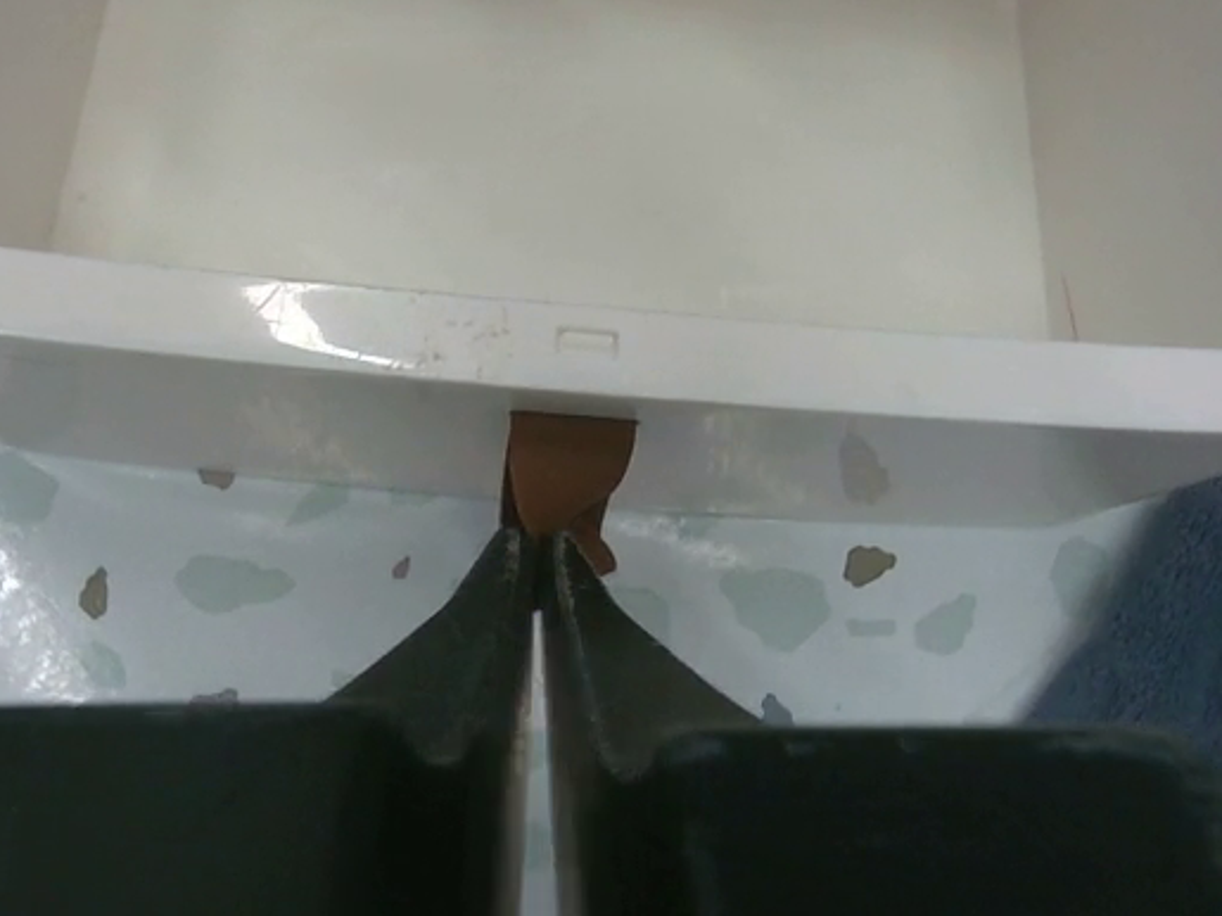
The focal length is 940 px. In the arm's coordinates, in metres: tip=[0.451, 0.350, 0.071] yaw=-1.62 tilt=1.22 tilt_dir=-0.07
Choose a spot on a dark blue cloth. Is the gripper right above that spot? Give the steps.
Dark blue cloth: pixel (1180, 653)
Going straight down, the gripper lands at: (518, 608)
Gap right in the picture: about 0.143 m
Gap up in the picture: about -0.009 m
Picture right, in the arm's axes = (cos(yaw), sin(yaw)) = (cos(-1.62), sin(-1.62)) = (-0.049, -0.999)
Picture up, in the arm's axes = (-sin(yaw), cos(yaw)) = (0.999, -0.049)
Move = gap right * picture right + gap up * picture up = 0.143 * (-0.049, -0.999) + (-0.009) * (0.999, -0.049) = (-0.016, -0.142) m
Target = tip + move = (0.451, 0.350) + (-0.016, -0.142) = (0.435, 0.208) m
Length of the move = sqrt((-0.016)^2 + (-0.142)^2) = 0.143 m
Lined up (within 0.02 m)? 0.143 >= 0.02, so no
